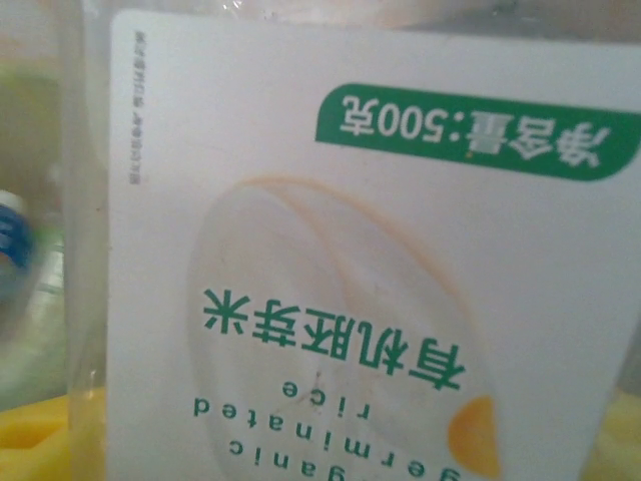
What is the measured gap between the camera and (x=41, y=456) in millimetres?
62

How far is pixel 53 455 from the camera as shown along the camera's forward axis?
0.208 feet

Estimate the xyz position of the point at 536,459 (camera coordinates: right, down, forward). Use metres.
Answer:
(0.035, 0.034, 0.061)

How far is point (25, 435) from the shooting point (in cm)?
7.3

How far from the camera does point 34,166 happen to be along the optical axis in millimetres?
346

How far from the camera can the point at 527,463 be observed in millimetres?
61

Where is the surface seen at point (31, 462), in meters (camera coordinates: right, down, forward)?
(-0.043, 0.034, 0.060)

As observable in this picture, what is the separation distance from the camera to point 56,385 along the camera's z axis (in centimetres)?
21.7

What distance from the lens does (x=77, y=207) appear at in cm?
18.9

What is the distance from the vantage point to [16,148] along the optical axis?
32.9 cm

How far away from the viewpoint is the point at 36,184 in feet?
1.182
